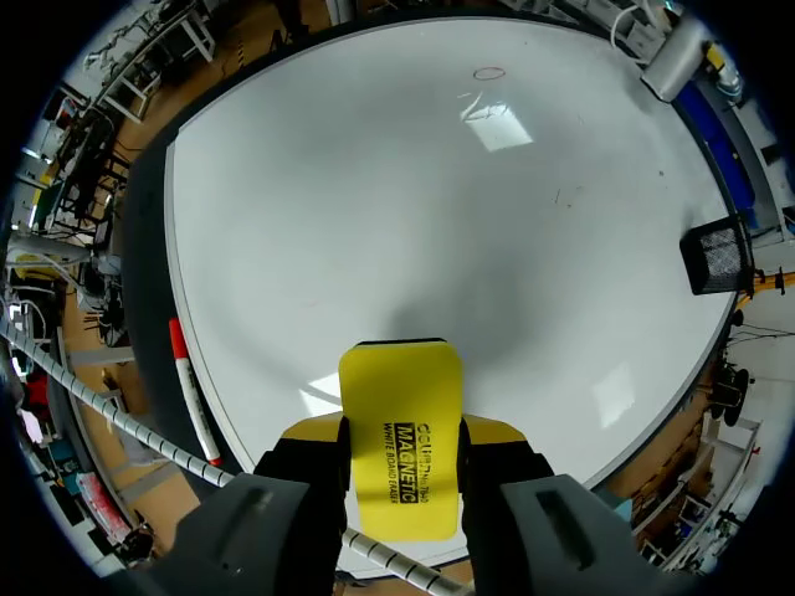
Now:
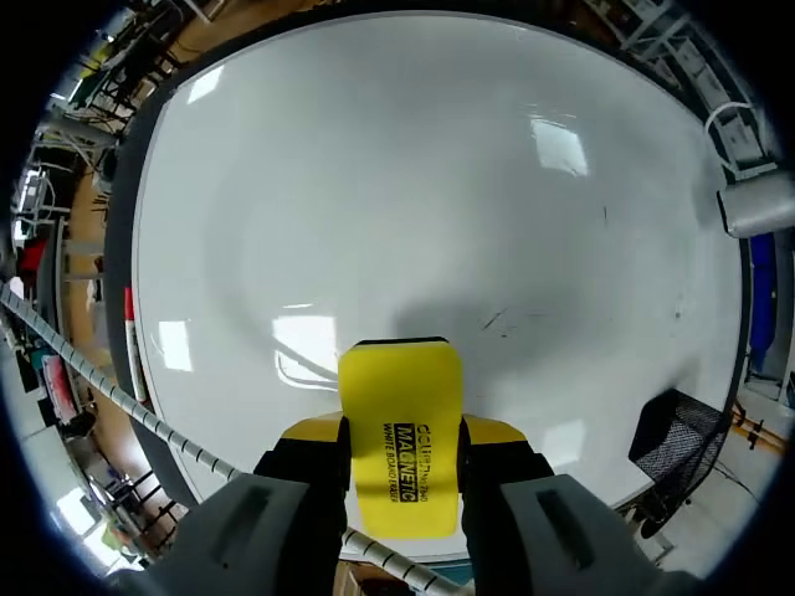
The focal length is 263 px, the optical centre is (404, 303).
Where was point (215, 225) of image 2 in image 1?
[291, 200]
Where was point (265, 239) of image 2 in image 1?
[357, 190]
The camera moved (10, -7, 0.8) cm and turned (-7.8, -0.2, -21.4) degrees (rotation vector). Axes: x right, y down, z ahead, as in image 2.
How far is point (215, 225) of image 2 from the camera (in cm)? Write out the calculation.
Same point in image 1: (291, 200)
Lens distortion: too large to triangulate
Depth ≈ 16.0 cm
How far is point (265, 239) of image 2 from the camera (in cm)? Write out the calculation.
Same point in image 1: (357, 190)
Lens distortion: too large to triangulate
Depth ≈ 16.0 cm
